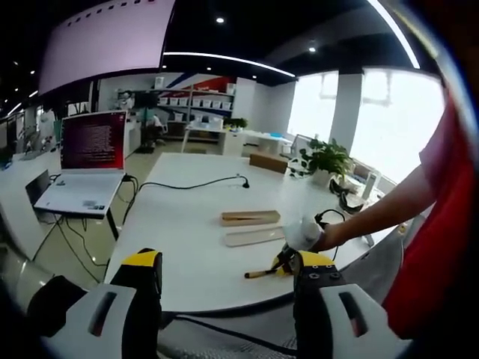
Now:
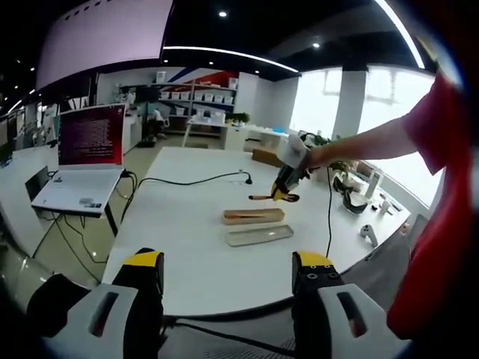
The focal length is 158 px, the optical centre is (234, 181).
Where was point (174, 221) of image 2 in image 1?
[174, 223]
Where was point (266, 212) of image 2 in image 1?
[262, 214]
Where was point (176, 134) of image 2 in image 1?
[174, 140]
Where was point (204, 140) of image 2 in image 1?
[203, 146]
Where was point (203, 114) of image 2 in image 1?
[201, 120]
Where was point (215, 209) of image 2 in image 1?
[213, 211]
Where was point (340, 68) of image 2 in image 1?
[336, 71]
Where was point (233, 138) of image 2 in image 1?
[231, 143]
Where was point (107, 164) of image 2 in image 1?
[109, 168]
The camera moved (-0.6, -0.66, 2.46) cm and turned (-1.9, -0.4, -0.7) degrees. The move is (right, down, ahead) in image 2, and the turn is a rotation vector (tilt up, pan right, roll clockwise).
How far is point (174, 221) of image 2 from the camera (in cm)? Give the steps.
In image 1: (174, 223)
Lens distortion: small
With the camera's turn undone = (174, 223) rotated by (1.9, 0.4, 0.7) degrees = (175, 217)
Parallax in y = 217 - 221 = -4 px, too small to triangulate
Estimated depth ≈ 48.5 cm
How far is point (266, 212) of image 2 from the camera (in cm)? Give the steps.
In image 1: (262, 214)
Lens distortion: small
With the camera's turn undone = (262, 214) rotated by (1.9, 0.4, 0.7) degrees = (263, 209)
Parallax in x = 263 - 266 = -3 px, too small to triangulate
Estimated depth ≈ 57.5 cm
